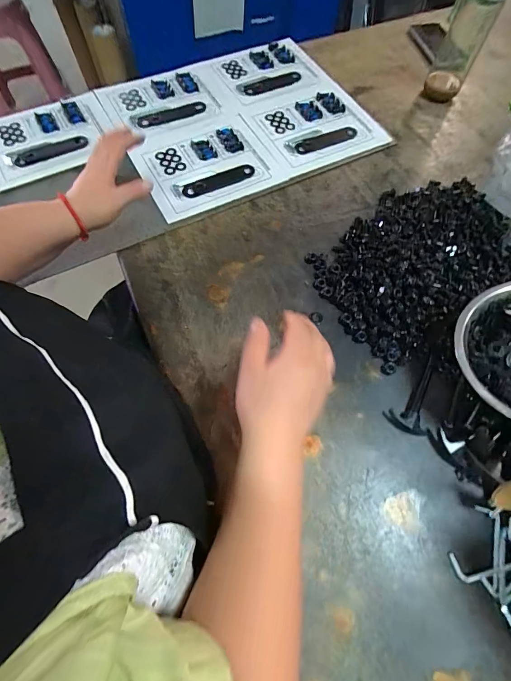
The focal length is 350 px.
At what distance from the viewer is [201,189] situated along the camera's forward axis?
59.3 centimetres

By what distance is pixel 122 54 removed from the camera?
1.474 metres

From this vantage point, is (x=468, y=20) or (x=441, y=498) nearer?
(x=441, y=498)

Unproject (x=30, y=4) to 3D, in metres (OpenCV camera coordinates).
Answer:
(-0.972, -1.454, 1.520)

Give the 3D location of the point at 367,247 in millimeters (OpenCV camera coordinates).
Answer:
(169, -140, 529)

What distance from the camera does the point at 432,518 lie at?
15.66 inches

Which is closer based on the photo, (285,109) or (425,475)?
(425,475)

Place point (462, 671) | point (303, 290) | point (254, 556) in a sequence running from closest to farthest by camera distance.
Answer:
point (254, 556) → point (462, 671) → point (303, 290)

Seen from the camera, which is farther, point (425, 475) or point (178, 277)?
point (178, 277)

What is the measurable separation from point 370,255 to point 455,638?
18.06 inches

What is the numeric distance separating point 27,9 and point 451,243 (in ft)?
6.821

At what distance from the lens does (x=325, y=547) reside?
0.379 meters

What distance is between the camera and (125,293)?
562 mm

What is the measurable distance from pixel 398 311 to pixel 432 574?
309 millimetres

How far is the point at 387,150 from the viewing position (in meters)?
0.649

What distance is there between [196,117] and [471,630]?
854 mm

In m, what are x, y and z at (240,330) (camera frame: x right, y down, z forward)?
(-0.021, -0.014, 0.492)

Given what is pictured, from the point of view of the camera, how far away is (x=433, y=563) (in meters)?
0.379

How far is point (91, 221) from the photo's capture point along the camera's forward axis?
0.475m

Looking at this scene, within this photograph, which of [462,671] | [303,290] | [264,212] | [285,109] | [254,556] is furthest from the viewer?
[285,109]

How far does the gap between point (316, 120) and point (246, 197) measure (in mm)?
240

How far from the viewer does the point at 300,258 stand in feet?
1.787

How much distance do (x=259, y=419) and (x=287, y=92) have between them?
708mm
